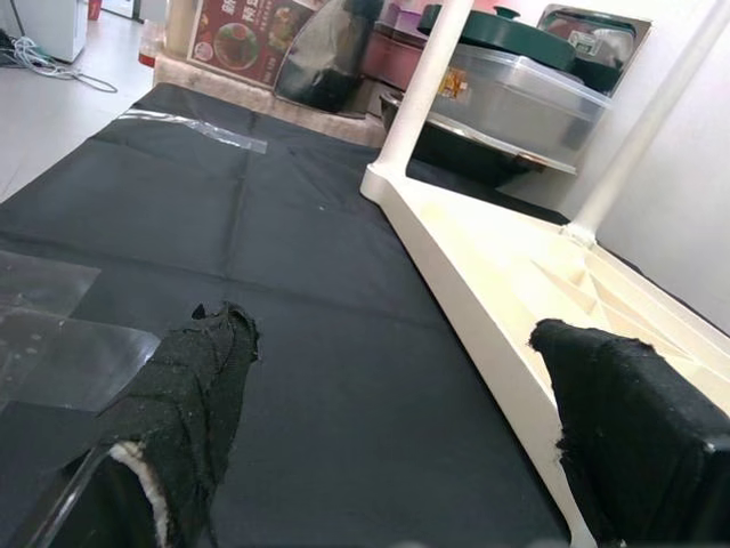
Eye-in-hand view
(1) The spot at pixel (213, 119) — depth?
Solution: Approximately 65.7 cm
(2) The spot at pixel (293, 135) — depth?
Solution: Approximately 74.2 cm
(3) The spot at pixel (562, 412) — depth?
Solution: Approximately 9.2 cm
